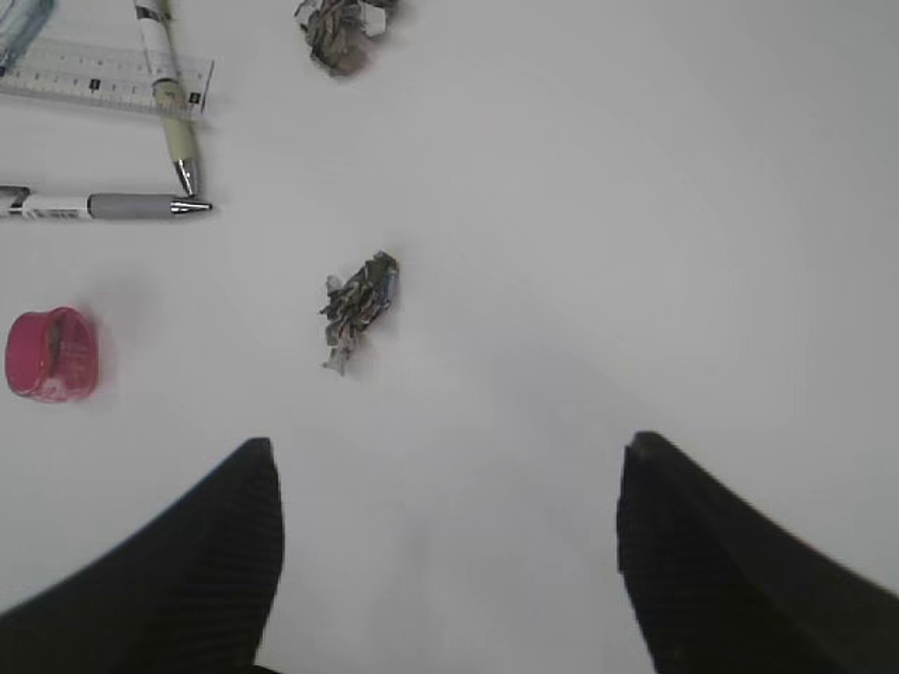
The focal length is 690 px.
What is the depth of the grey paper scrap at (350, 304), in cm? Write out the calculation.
True size ≈ 4.5 cm
Endpoints: (326, 338), (387, 254)
Size in pixels = √((387 − 326)² + (338 − 254)²) = 104 px
Depth = focal length × true size ÷ size in pixels = 690 × 4.5 ÷ 104 = 29.9 cm
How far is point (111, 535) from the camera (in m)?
0.309
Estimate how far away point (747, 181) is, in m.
0.293
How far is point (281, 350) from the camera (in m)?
0.310
